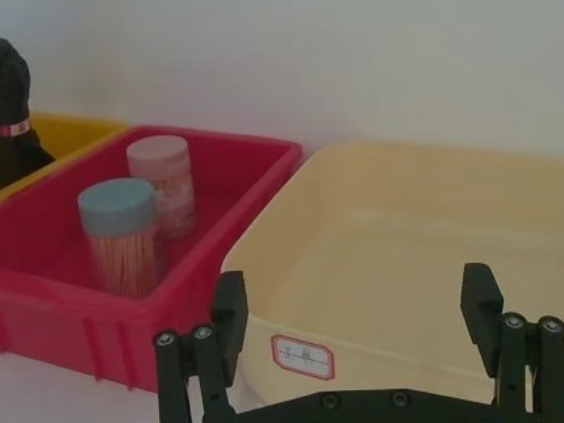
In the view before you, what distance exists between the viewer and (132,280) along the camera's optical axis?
37.5 cm

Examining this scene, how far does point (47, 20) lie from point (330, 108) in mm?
297

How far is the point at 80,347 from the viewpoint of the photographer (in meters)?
0.32

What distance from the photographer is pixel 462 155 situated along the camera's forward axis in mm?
420

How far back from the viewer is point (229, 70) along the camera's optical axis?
471 mm

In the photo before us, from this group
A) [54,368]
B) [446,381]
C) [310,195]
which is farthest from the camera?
[310,195]

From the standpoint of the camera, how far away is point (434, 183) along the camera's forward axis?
17.30 inches

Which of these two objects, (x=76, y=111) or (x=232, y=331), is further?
(x=76, y=111)

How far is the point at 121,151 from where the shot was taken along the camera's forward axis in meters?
0.49

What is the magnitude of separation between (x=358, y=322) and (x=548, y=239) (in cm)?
18.5

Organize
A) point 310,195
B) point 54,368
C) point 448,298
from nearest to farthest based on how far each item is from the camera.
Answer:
point 54,368
point 448,298
point 310,195

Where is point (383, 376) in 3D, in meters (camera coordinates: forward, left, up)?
(0.229, -0.045, -0.072)

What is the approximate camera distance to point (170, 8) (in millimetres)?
463

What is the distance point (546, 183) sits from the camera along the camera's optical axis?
15.86 inches

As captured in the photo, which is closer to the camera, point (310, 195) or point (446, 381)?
point (446, 381)

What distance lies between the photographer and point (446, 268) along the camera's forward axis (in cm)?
40.4

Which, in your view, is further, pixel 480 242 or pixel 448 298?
pixel 480 242

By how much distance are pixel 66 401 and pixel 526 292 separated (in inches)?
12.48

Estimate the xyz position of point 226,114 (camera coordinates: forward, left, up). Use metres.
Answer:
(0.494, 0.052, 0.093)

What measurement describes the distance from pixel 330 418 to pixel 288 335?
135 mm

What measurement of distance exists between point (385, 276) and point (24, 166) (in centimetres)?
33.4

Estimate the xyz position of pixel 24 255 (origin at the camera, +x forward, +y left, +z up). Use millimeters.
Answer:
(409, 192, -32)

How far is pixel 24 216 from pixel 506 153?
379mm
